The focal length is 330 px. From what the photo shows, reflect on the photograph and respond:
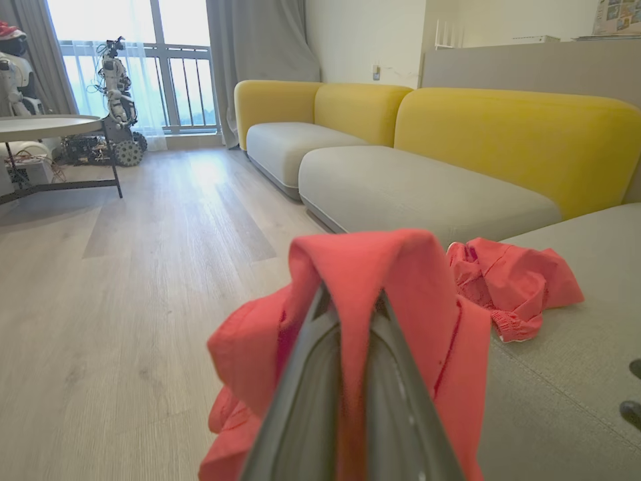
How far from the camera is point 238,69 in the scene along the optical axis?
127.96 inches

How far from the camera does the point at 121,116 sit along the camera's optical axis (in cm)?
275.8

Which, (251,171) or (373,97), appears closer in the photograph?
(373,97)

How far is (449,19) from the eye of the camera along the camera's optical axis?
76.70 inches

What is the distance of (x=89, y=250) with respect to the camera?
1489 millimetres

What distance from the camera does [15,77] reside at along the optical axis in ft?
7.478

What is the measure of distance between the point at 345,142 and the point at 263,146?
0.695m

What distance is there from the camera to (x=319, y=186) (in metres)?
1.544

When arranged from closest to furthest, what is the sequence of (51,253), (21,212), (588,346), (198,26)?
(588,346), (51,253), (21,212), (198,26)

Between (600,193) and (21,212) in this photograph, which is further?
(21,212)

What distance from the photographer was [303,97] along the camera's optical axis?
274.9 cm

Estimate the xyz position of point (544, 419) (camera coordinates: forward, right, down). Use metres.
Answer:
(0.379, 0.281, 0.227)

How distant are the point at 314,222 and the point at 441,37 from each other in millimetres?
1475

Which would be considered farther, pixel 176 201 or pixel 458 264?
pixel 176 201

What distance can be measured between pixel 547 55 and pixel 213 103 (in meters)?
3.115

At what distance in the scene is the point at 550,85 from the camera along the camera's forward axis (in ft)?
4.102

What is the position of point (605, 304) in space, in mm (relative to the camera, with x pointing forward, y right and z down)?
(458, 447, 103)

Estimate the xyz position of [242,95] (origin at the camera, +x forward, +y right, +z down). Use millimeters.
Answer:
(2709, -635, -1188)

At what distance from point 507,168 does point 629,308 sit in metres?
0.913

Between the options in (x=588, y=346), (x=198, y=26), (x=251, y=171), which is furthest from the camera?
(x=198, y=26)

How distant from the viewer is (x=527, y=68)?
1.333 meters

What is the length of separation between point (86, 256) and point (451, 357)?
1.678m

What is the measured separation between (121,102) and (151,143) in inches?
23.07
